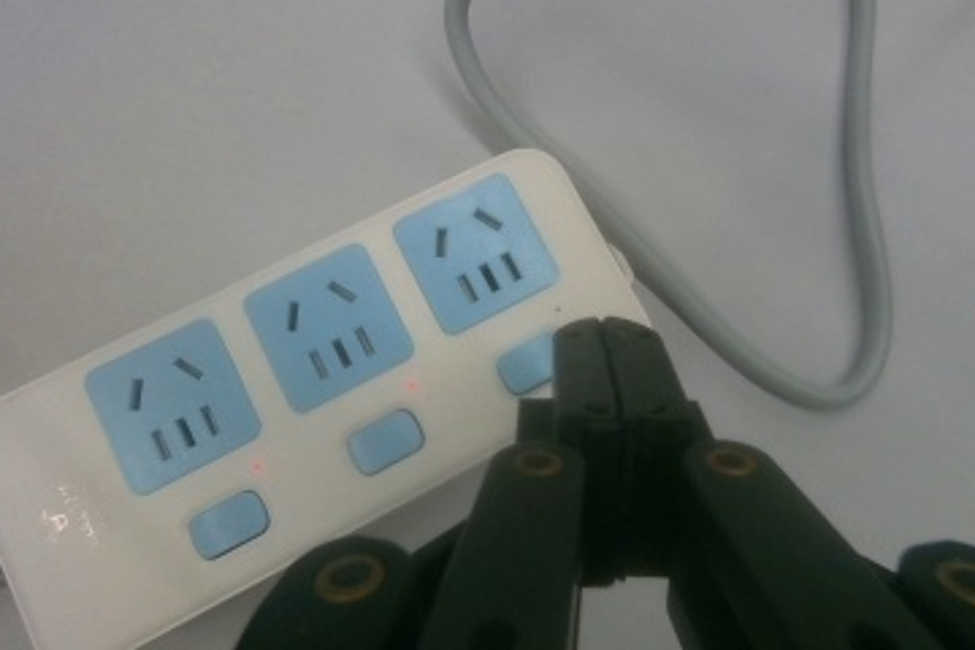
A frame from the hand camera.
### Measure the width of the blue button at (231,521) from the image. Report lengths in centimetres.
1.1 cm.

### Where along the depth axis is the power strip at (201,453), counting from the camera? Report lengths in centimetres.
14.4 cm.

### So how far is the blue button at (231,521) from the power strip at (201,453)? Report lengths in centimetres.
1.8 cm.

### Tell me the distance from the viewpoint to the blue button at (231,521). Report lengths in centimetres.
14.2 cm.

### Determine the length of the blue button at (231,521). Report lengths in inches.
0.7 in.

